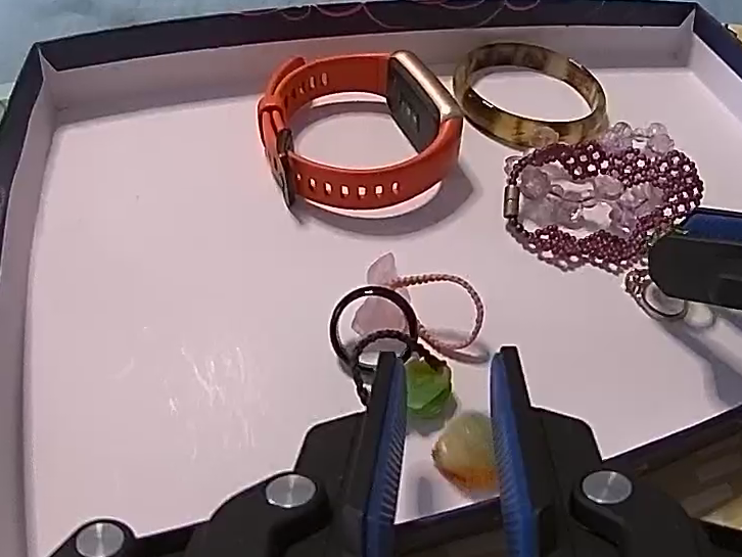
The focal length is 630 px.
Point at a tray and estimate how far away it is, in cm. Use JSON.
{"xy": [140, 345], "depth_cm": 15.1}
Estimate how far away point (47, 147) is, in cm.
19.3
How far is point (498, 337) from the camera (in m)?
0.17
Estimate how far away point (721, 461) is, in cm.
15.1
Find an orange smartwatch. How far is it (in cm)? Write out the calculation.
Pixel: (424, 110)
Endpoints: (260, 138), (461, 125)
Size in pixels = √((461 - 260)² + (138 - 125)²) = 201 px
Physical size ≈ 6.3 cm
Depth = focal length × physical size / size in pixels = 630 × 6.3 / 201 = 19.7 cm
